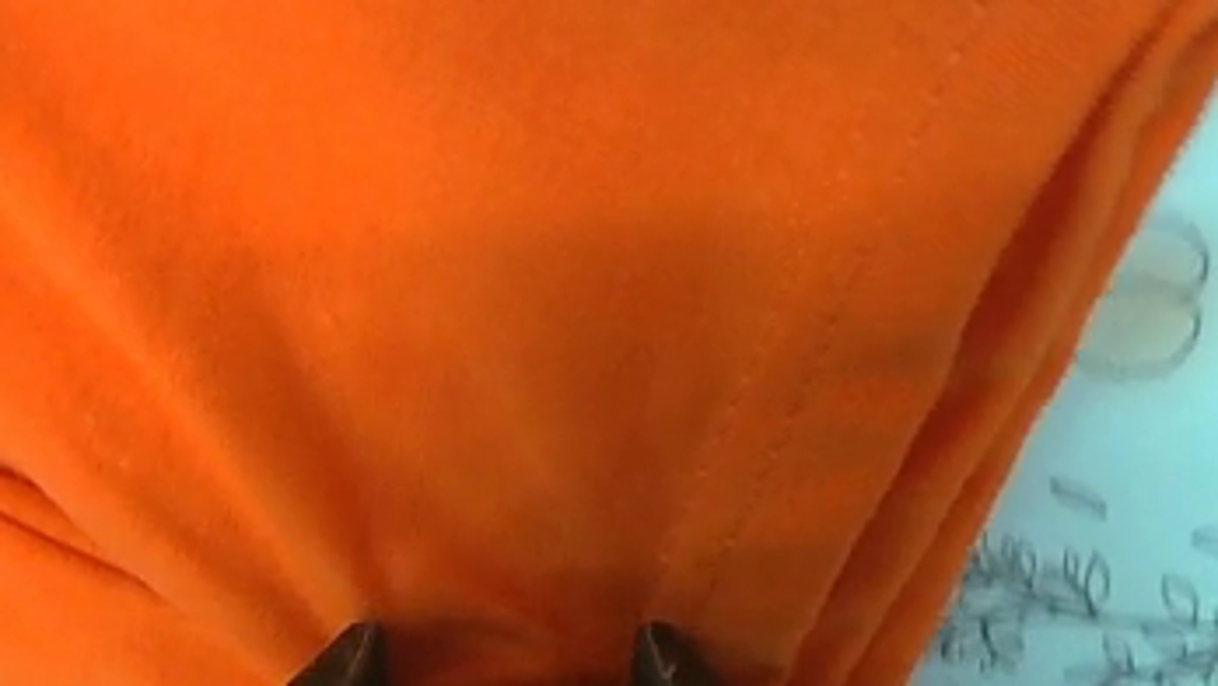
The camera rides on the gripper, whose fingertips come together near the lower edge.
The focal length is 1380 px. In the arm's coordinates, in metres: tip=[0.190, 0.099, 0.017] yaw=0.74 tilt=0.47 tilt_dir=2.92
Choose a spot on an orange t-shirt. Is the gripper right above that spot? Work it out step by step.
Orange t-shirt: pixel (117, 162)
Spot straight below the gripper: (508, 650)
Gap right in the image: about -0.043 m
Gap up in the image: about 0.049 m
Image right, in the arm's axes = (cos(yaw), sin(yaw)) = (cos(0.74), sin(0.74)) = (0.738, 0.674)
Image up, in the arm's axes = (-sin(yaw), cos(yaw)) = (-0.674, 0.738)
Move = gap right * image right + gap up * image up = -0.043 * (0.738, 0.674) + 0.049 * (-0.674, 0.738) = (-0.065, 0.007) m
New position = tip + move = (0.190, 0.099) + (-0.065, 0.007) = (0.125, 0.106) m
Length of the move = sqrt((-0.065)^2 + 0.007^2) = 0.065 m
Lined up (within 0.02 m)? 0.065 >= 0.02, so no
